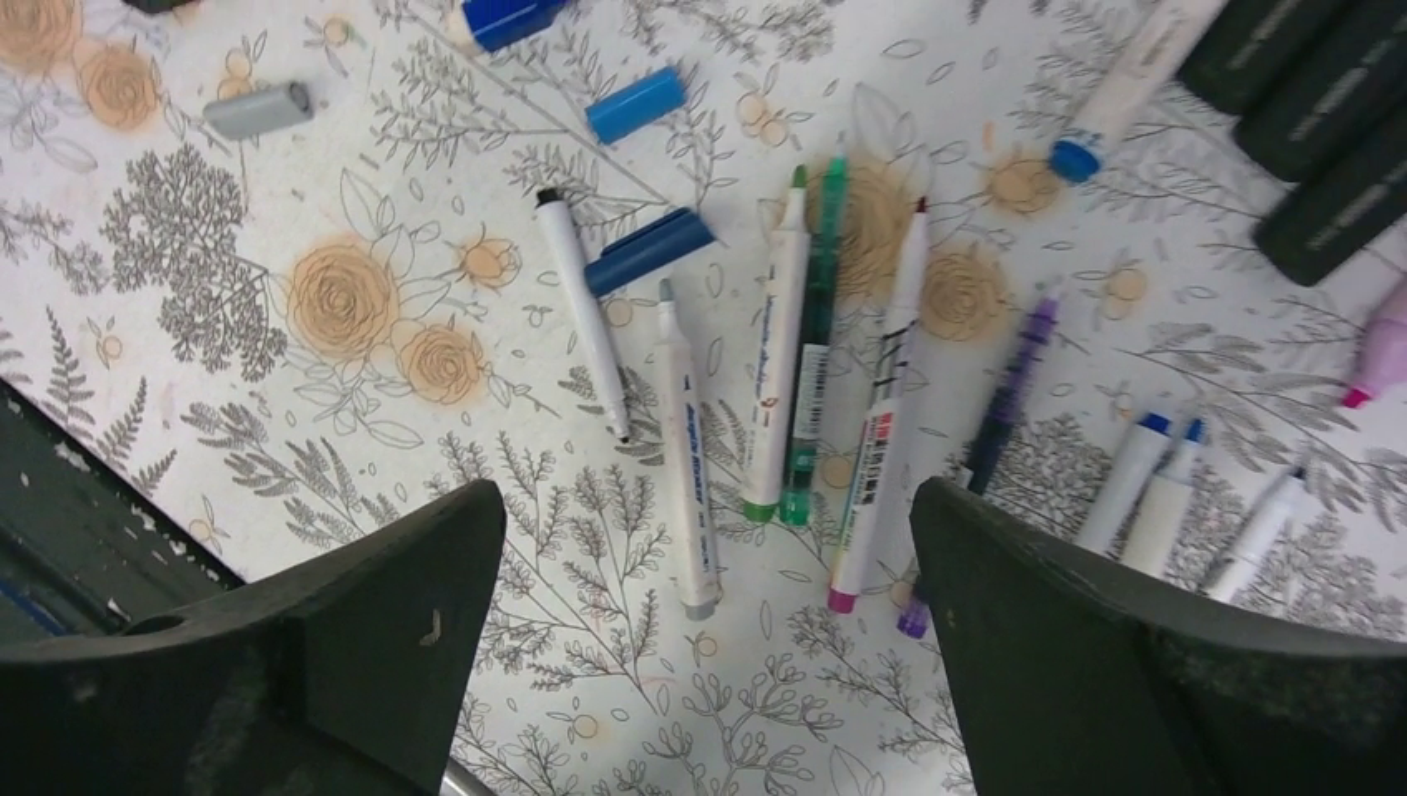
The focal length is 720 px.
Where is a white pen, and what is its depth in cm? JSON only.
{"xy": [555, 214], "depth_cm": 22.7}
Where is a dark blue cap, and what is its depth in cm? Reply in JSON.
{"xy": [676, 236], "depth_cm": 22.3}
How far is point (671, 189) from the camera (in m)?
0.231
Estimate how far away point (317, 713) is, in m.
0.080
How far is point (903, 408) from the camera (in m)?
0.233
